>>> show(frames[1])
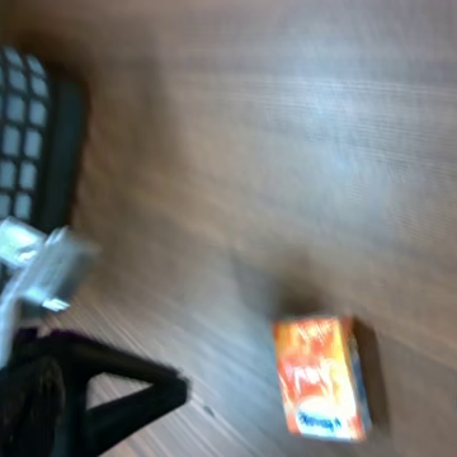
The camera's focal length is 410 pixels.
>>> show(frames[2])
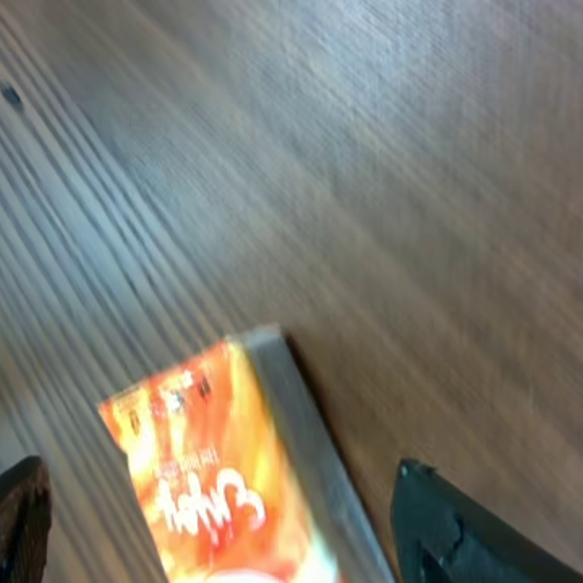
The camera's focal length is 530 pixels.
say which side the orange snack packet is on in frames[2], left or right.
left

